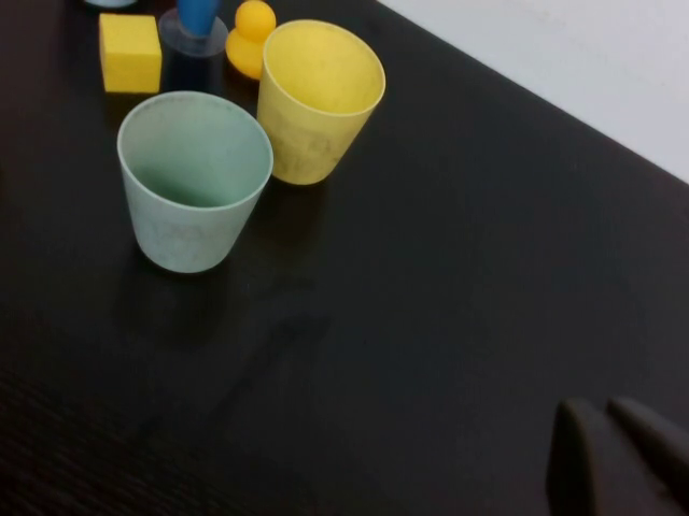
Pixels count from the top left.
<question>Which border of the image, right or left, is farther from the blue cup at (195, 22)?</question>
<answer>right</answer>
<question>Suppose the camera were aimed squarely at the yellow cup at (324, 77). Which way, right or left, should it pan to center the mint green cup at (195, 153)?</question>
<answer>left</answer>
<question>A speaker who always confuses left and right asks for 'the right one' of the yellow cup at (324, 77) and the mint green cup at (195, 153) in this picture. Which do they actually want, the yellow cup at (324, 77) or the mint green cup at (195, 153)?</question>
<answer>the mint green cup</answer>
